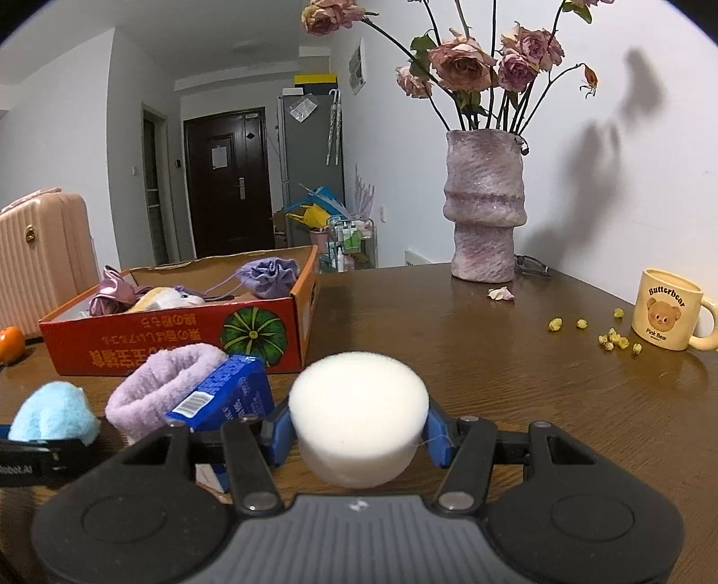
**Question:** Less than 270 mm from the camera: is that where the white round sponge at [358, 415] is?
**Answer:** Yes.

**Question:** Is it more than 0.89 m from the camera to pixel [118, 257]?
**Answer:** Yes.

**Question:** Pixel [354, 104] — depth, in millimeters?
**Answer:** It's 2018 mm away.

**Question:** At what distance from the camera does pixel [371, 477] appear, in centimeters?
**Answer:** 10.8 cm.

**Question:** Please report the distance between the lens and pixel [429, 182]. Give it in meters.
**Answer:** Somewhere near 1.147 m.

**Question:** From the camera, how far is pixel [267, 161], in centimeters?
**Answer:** The depth is 411.5 cm.

